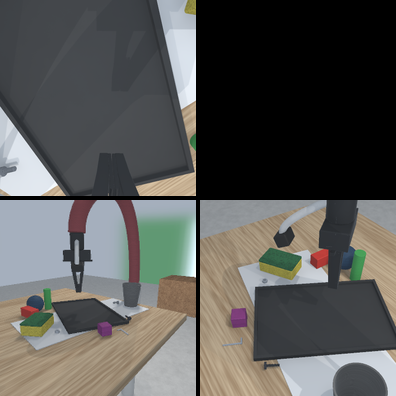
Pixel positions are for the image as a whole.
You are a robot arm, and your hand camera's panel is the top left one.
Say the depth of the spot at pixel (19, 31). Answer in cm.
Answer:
15.8 centimetres
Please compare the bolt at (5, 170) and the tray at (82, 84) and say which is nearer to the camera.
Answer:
The tray
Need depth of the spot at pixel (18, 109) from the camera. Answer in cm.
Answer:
19.6 centimetres
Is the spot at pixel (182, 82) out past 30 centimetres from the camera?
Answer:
No
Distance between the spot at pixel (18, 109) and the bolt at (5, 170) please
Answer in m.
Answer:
0.114 metres
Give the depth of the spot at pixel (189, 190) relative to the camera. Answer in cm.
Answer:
25.7 centimetres
